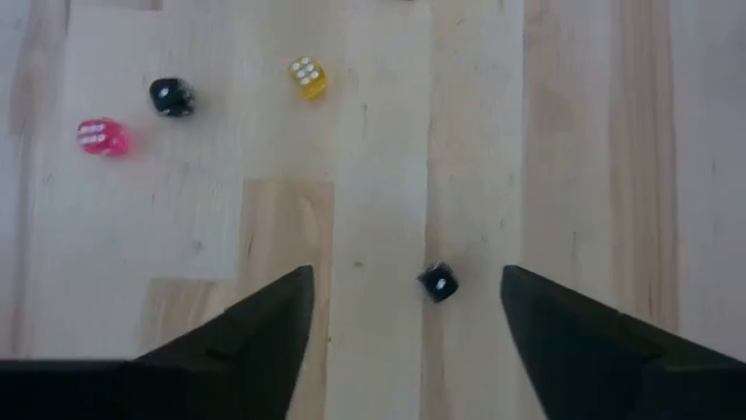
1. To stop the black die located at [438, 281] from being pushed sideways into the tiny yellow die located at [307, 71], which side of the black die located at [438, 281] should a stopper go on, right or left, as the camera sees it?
left
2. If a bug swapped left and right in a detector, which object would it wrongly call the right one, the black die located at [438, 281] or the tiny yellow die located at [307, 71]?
the tiny yellow die
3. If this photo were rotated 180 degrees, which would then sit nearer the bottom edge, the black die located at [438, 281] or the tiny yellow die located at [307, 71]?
the tiny yellow die
